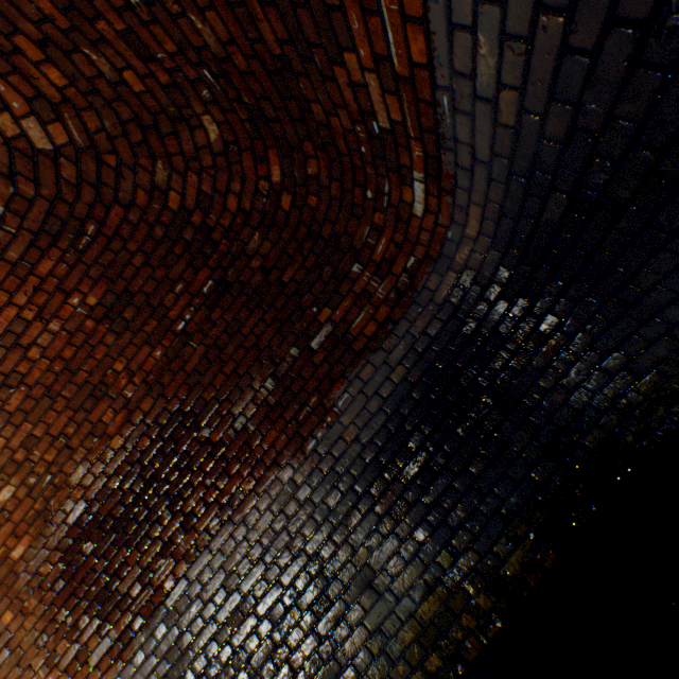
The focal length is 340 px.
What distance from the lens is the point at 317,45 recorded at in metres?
1.54

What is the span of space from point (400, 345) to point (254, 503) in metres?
1.60

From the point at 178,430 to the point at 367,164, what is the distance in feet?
8.17

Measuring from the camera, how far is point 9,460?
9.31 ft

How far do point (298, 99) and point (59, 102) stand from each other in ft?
5.01

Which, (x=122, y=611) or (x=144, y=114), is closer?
(x=144, y=114)

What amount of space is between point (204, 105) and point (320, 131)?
0.79 metres

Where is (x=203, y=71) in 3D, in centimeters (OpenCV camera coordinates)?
(-80, -156, 198)

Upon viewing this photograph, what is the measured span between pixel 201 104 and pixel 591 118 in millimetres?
2189

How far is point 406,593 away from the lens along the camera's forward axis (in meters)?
2.08

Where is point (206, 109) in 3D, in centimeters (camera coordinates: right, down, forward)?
(-87, -151, 222)

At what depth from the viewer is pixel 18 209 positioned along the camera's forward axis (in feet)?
7.86

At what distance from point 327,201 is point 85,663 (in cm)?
410

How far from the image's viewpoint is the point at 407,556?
213 cm

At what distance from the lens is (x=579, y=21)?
88 centimetres

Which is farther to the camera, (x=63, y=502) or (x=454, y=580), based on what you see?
(x=63, y=502)

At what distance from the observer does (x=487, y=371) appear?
2203mm

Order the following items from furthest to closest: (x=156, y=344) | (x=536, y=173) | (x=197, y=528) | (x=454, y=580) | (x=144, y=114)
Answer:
1. (x=156, y=344)
2. (x=197, y=528)
3. (x=144, y=114)
4. (x=454, y=580)
5. (x=536, y=173)

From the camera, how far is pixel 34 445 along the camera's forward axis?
9.34ft

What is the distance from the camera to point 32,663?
9.24 feet

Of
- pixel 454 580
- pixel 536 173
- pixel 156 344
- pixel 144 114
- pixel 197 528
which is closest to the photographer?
pixel 536 173

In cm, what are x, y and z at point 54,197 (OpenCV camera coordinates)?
(-206, -102, 245)

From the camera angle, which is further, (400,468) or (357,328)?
(357,328)
